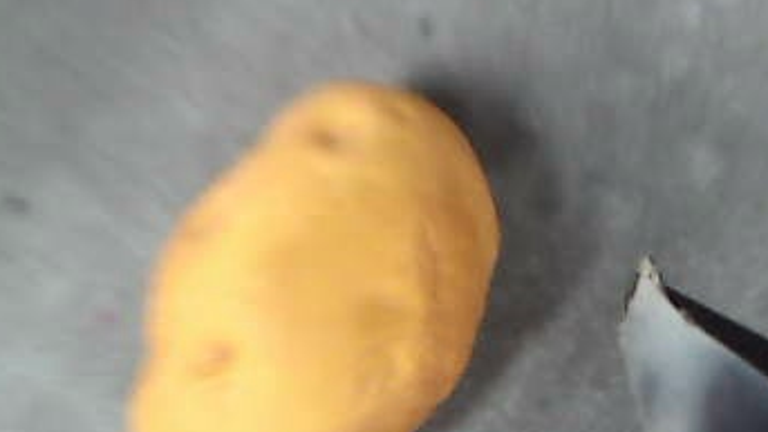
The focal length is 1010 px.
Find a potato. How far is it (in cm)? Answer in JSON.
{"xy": [319, 285], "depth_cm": 18.8}
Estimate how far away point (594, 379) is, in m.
0.219
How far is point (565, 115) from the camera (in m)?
0.235
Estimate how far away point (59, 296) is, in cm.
26.7
